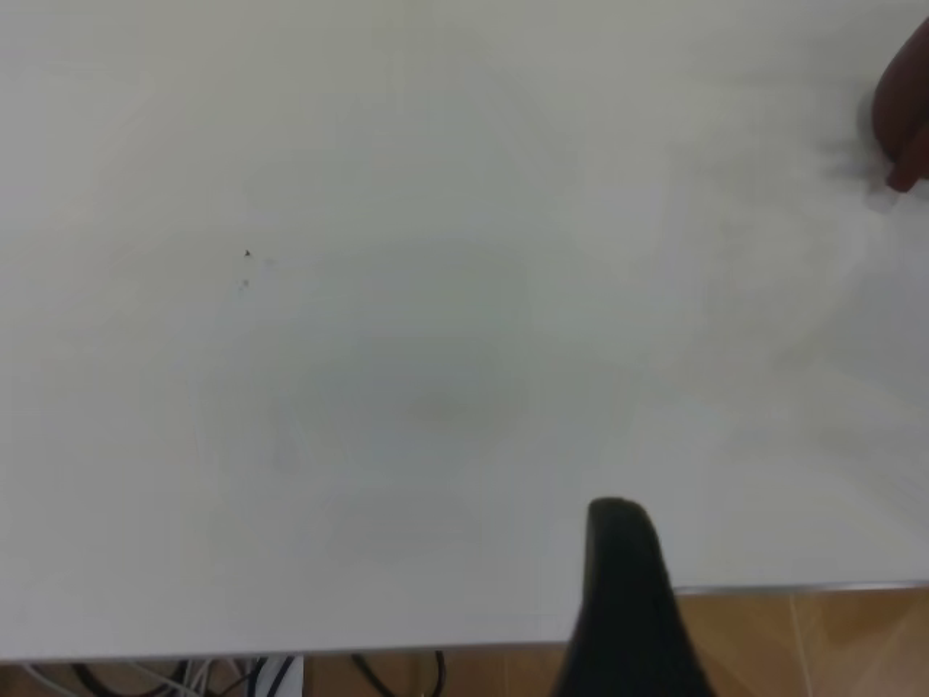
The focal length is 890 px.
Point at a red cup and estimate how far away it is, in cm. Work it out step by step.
Location: (907, 109)
Opposite edges: (899, 51), (899, 190)
Size in the image = 190 − 51 = 139 px
Real size ≈ 8.1 cm
Distance = focal length × real size / size in the image = 890 × 8.1 / 139 = 51.9 cm
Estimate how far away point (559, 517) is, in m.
0.118
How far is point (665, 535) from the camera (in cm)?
47.9
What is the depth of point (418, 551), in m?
0.477
